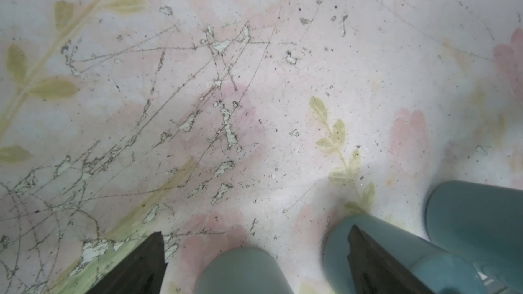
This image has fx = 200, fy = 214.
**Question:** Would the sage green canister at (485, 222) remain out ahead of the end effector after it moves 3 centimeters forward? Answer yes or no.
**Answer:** Yes

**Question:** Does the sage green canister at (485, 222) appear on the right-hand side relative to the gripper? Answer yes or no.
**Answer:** Yes

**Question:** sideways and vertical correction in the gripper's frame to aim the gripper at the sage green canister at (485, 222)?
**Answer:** Right: 18.4 centimeters, down: 4.6 centimeters

